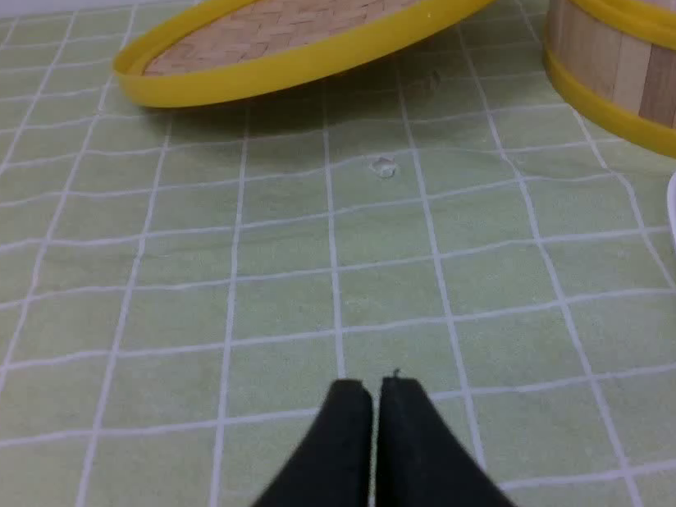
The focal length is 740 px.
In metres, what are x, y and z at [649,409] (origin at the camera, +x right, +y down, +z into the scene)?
(0.113, 0.057, 0.268)

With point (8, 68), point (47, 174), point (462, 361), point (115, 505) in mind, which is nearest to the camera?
point (115, 505)

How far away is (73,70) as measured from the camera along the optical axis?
521 millimetres

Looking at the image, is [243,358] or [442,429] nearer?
[442,429]

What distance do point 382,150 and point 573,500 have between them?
0.221m

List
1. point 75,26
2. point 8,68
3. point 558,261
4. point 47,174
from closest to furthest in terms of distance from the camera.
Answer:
point 558,261, point 47,174, point 8,68, point 75,26

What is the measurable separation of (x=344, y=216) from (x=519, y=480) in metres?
0.162

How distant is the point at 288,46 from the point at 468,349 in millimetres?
267

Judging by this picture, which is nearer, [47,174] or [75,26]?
[47,174]

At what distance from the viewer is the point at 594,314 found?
0.997ft

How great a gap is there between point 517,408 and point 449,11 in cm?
19.0

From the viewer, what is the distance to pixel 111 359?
0.317 metres

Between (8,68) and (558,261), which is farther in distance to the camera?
(8,68)

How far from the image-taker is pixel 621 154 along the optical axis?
15.14 inches

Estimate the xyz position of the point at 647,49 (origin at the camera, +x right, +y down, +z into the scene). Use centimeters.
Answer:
(15.0, -9.9, 35.7)

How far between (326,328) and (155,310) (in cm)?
8.0

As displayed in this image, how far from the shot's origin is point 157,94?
0.389m

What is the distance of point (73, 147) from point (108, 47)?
0.418ft

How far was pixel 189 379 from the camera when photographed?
0.305 m

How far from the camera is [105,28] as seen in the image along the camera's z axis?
568 millimetres

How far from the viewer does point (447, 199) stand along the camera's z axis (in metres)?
0.371

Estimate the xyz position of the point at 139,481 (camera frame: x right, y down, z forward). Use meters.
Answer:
(-0.072, 0.083, 0.273)

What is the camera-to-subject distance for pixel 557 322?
30.4 cm
